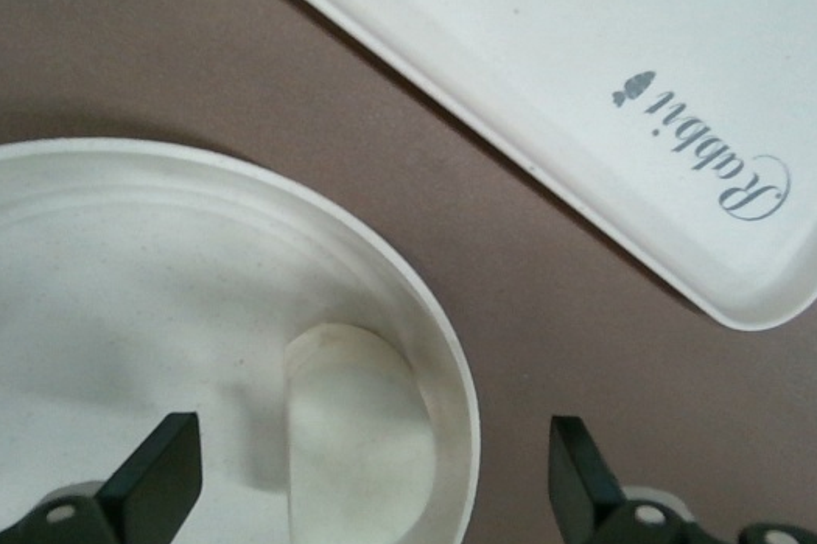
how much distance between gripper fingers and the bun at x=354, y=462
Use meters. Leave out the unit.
0.011
